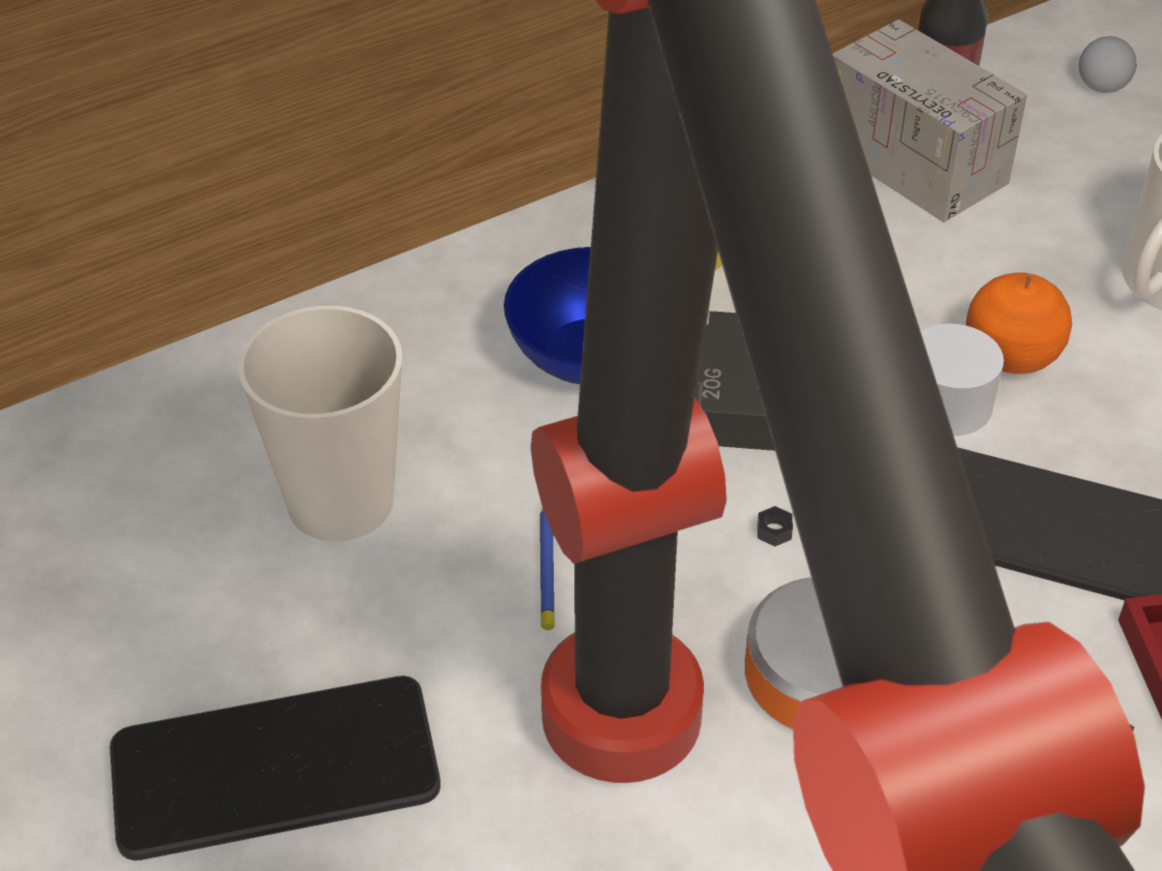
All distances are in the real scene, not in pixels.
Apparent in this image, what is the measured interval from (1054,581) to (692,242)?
438mm

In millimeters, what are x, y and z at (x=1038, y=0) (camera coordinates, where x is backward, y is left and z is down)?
(-2778, -695, -661)

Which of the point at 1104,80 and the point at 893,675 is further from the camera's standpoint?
the point at 1104,80

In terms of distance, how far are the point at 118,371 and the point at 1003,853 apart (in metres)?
0.796

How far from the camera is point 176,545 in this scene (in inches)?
40.59

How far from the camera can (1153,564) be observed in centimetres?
100.8

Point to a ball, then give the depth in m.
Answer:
(1107, 64), 1.302 m

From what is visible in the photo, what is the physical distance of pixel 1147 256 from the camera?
1.105 meters

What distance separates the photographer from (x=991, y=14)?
2.752 metres

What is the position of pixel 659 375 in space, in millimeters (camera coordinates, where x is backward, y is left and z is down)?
(-721, -31, -23)

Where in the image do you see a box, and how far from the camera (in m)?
(930, 119), 1.190 m

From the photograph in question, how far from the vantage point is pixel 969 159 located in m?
1.201

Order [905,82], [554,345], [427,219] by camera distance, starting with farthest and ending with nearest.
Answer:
[427,219] → [905,82] → [554,345]

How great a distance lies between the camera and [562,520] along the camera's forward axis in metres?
0.806

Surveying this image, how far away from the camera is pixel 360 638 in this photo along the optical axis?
0.985 metres

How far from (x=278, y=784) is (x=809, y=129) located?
52.1 cm

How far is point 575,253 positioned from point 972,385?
260 mm

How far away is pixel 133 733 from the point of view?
93.2 centimetres

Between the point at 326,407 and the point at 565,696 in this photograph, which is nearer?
the point at 565,696
